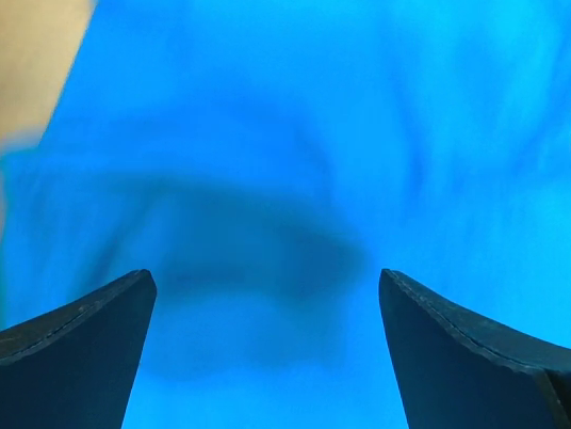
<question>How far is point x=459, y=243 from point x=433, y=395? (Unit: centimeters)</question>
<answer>I'd say 8.9 centimeters.</answer>
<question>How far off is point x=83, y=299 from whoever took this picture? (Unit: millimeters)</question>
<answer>Depth: 110 millimeters.</answer>
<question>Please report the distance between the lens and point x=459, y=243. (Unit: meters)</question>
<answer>I'd say 0.175 meters.</answer>
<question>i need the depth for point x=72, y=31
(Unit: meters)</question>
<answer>The depth is 0.151 meters.</answer>
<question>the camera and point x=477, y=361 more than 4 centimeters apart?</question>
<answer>yes</answer>
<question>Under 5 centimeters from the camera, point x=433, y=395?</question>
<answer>no</answer>
